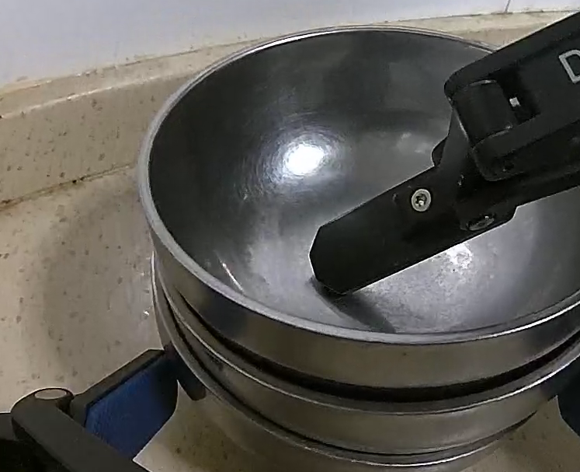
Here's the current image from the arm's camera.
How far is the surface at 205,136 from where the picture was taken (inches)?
5.8 inches.
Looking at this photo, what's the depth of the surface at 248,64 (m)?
0.149 meters.
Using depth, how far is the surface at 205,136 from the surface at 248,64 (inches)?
0.9 inches.
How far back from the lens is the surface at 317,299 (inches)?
5.9 inches.
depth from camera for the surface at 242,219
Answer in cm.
15.7 centimeters.
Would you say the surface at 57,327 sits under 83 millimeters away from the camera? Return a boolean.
False
